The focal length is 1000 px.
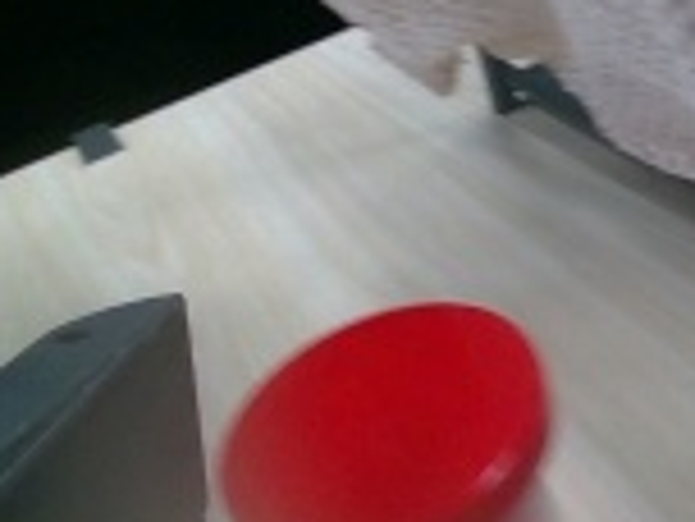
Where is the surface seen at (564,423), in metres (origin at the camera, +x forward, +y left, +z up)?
(0.282, -0.063, -0.047)

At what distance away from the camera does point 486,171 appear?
0.42 meters

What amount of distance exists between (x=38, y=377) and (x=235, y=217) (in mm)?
377

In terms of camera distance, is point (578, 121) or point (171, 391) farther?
point (578, 121)

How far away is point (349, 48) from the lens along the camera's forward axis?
584 millimetres

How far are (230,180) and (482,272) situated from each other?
169 mm

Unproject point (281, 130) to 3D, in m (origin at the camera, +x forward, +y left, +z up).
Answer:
(0.519, 0.030, 0.066)

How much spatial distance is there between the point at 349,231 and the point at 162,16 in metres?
1.06

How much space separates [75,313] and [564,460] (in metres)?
0.23

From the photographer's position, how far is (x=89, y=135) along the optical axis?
0.59 meters

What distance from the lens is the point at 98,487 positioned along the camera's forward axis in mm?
80

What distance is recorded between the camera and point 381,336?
0.456 feet

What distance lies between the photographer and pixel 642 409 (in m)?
0.27

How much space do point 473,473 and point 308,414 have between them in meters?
0.03

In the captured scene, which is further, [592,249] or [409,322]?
[592,249]

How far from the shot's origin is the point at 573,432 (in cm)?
27.7

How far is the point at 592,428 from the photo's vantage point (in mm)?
275

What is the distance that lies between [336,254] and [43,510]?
330mm

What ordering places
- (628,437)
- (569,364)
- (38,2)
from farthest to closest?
1. (38,2)
2. (569,364)
3. (628,437)

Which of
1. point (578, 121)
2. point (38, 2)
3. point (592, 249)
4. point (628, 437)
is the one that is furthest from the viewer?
point (38, 2)

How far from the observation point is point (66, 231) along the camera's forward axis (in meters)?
0.50

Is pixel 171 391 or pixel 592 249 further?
pixel 592 249

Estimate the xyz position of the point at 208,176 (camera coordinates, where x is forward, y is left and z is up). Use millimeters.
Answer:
(498, 63, 40)
